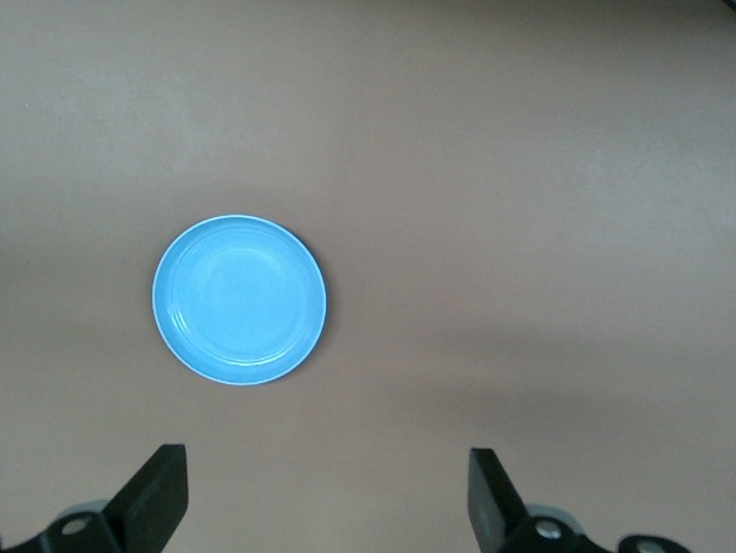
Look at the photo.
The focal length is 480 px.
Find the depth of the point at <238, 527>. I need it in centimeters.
60.7 cm or so.
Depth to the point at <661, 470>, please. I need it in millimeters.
Approximately 608 mm.
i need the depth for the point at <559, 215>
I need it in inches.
22.3 in from the camera.
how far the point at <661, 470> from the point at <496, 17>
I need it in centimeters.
Close to 58.9 cm.
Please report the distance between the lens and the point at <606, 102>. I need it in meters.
0.549 m, roughly.
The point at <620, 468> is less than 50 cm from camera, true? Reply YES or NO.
NO
